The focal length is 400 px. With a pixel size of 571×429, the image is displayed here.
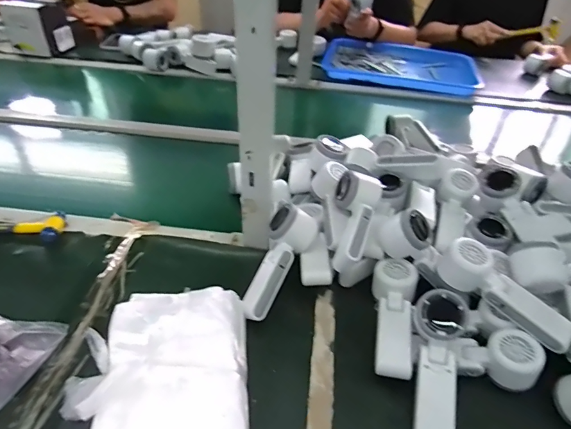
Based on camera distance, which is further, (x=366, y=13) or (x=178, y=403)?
(x=366, y=13)

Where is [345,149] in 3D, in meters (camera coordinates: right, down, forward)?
(0.106, -0.115, 0.701)

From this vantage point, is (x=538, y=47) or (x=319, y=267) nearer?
(x=319, y=267)

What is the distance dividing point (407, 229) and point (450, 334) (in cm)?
14.0

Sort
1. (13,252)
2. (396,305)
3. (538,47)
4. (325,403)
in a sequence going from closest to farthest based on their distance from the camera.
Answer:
1. (325,403)
2. (396,305)
3. (13,252)
4. (538,47)

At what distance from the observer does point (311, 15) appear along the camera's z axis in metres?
1.08

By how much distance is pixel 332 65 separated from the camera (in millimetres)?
1238

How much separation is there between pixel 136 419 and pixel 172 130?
681 millimetres

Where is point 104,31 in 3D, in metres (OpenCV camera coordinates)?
(-0.640, -0.650, 1.411)

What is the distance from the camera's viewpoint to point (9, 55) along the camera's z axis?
1237 millimetres

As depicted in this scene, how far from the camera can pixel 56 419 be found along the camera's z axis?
0.43 meters

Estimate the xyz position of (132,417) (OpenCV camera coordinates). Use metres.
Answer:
(-0.151, 0.200, 0.392)

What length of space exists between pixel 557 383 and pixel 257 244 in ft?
1.41

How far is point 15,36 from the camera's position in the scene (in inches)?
48.20

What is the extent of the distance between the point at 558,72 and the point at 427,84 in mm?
416

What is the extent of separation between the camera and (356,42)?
1375 millimetres

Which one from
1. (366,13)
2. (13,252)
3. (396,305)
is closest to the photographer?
(396,305)

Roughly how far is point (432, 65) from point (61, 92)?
1.24 meters

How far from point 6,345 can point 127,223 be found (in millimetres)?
265

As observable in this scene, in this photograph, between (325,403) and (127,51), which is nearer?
(325,403)

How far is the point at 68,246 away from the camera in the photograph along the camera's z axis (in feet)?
2.06

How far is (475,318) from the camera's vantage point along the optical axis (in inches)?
20.66

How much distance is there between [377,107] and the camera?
5.175 feet
